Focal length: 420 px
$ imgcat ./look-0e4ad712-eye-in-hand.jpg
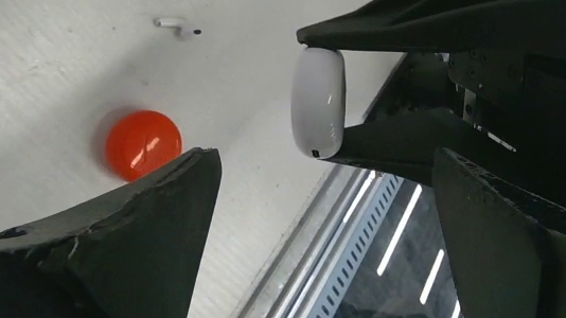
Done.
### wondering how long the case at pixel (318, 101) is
4.5 centimeters end to end.

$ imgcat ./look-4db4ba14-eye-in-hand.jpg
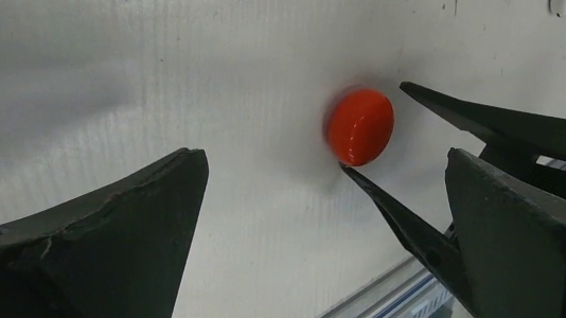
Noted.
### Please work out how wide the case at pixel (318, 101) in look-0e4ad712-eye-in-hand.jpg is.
roughly 2.2 centimeters

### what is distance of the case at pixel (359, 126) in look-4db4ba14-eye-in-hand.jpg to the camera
The depth is 24.9 centimeters.

